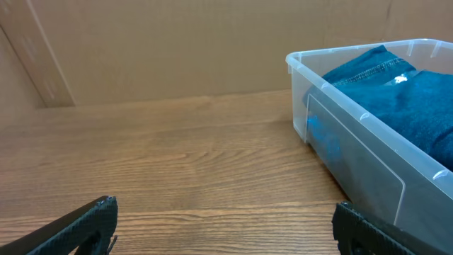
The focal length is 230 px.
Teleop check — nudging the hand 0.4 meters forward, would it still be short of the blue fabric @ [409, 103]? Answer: no
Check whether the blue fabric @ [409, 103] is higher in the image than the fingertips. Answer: Yes.
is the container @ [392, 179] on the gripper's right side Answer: yes
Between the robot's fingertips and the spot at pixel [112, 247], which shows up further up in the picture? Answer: The robot's fingertips are further up in the picture.
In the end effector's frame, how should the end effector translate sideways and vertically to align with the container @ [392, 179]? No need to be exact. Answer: You'd move 0.14 meters to the right and 0.05 meters down.
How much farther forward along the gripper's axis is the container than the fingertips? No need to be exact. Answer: 0.09 meters ahead.
